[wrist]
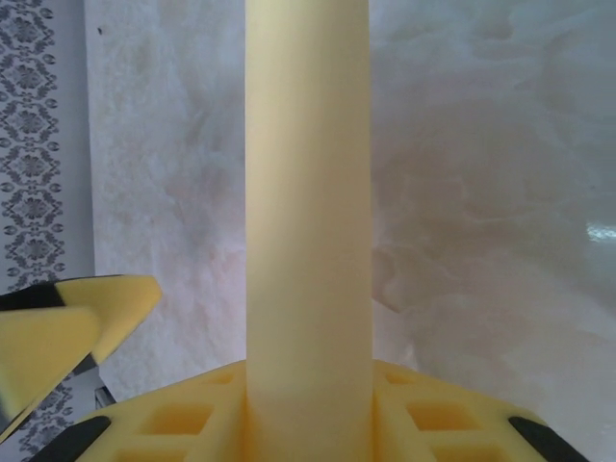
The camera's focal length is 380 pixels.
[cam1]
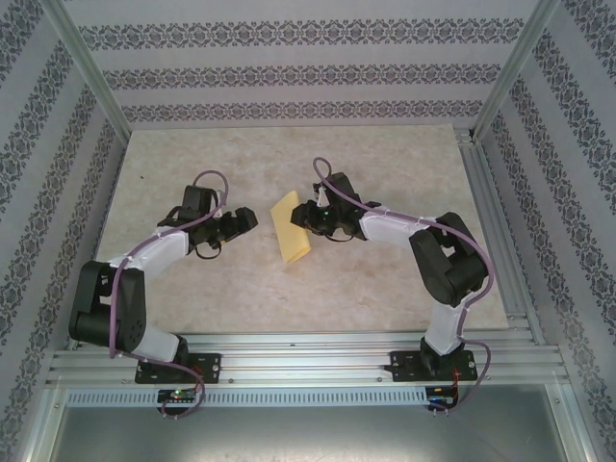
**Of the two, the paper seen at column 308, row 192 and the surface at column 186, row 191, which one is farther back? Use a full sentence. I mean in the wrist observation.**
Depth comparison of the paper seen at column 308, row 192 and the surface at column 186, row 191: the farther is the surface at column 186, row 191.

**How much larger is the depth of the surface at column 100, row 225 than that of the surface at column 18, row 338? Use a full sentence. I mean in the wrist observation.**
Relative to the camera, the surface at column 100, row 225 is deeper than the surface at column 18, row 338 by 38.9 cm.

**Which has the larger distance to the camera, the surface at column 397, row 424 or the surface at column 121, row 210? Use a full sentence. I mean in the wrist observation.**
Between the surface at column 397, row 424 and the surface at column 121, row 210, the greater distance from the camera belongs to the surface at column 121, row 210.

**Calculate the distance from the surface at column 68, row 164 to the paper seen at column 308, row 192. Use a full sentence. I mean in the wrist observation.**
As the crow flies, the surface at column 68, row 164 to the paper seen at column 308, row 192 is 58.7 cm.

